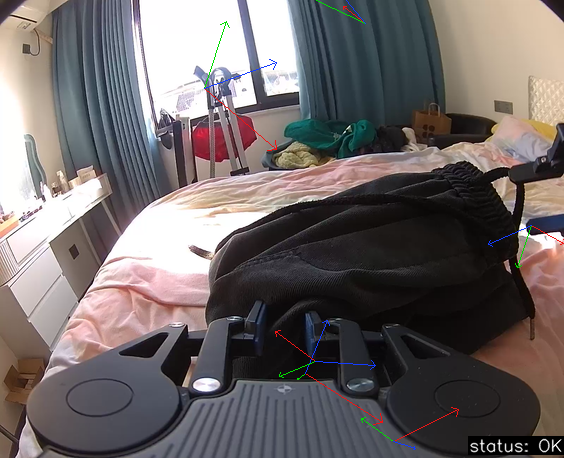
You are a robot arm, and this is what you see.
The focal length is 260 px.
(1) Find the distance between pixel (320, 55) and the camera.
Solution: 1.53 m
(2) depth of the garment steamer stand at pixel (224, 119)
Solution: 1.27 m
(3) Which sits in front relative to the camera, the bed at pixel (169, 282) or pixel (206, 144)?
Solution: the bed at pixel (169, 282)
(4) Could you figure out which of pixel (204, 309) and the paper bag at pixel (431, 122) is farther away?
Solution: the paper bag at pixel (431, 122)
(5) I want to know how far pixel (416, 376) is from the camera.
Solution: 0.06 m
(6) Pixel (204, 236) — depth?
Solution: 0.51 m
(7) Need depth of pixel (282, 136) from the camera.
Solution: 1.87 m
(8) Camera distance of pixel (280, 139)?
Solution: 1.88 m
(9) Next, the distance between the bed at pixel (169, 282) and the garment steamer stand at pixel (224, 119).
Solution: 1.17 m
